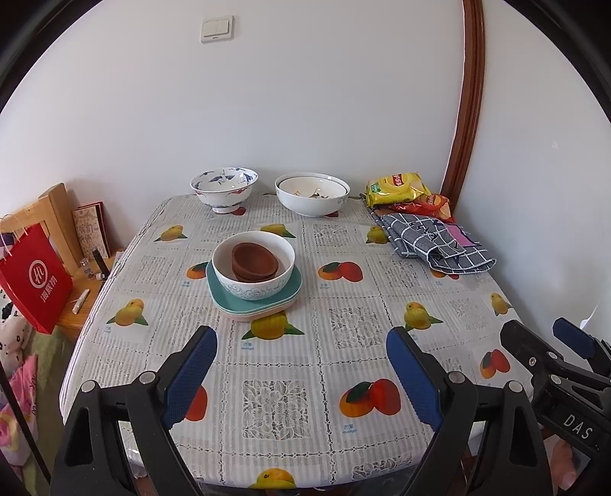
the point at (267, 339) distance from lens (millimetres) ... 317
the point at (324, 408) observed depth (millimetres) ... 247
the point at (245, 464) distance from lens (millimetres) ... 184
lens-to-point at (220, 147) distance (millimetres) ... 602
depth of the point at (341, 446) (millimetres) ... 208
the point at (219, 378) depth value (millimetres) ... 265
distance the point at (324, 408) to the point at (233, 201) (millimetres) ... 483
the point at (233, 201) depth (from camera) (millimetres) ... 542
